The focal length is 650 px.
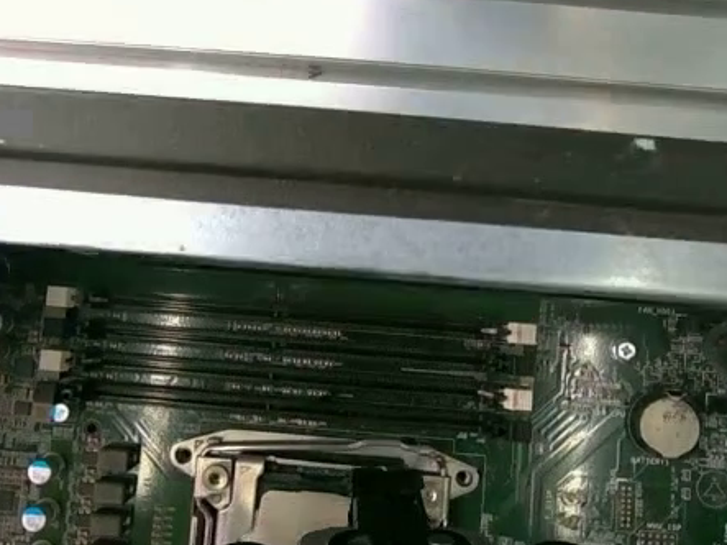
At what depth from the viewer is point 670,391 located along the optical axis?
0.219 metres

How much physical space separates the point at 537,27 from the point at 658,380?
0.141 meters

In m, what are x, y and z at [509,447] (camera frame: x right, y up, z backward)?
(0.049, -0.058, -0.222)

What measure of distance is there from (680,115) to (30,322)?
0.828 ft

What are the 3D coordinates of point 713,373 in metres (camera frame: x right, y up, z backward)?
(0.119, -0.034, -0.226)

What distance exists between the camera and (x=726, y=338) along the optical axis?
0.227m

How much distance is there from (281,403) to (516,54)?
0.161 meters

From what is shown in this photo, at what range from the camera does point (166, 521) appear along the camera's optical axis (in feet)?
0.709

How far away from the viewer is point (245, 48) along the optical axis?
0.252 meters

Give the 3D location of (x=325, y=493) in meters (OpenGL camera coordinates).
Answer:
(-0.012, -0.071, -0.212)

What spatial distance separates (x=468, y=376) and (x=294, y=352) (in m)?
0.059

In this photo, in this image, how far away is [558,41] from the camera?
25.7cm

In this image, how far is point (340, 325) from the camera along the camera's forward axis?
0.222 meters

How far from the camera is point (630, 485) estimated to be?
0.223 m

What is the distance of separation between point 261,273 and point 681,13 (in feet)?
0.643

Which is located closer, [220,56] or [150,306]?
[150,306]

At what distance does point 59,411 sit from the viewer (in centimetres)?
21.0

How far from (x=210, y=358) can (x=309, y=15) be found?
139 millimetres

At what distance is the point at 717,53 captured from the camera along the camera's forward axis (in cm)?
25.7

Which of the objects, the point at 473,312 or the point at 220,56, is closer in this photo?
the point at 473,312

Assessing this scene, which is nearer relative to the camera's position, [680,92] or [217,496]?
[217,496]
